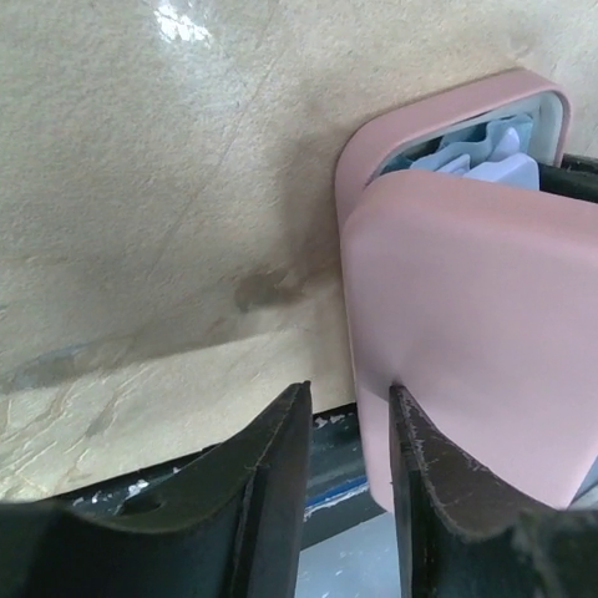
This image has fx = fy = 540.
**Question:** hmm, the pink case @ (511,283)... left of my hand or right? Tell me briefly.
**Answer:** Going by the photo, right.

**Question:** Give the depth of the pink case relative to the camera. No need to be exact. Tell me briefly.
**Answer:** It's roughly 11 cm from the lens.

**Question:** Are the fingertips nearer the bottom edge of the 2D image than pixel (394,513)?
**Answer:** No.

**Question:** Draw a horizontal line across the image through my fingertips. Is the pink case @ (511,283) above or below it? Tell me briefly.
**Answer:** The pink case @ (511,283) appears above the fingertips in the image.

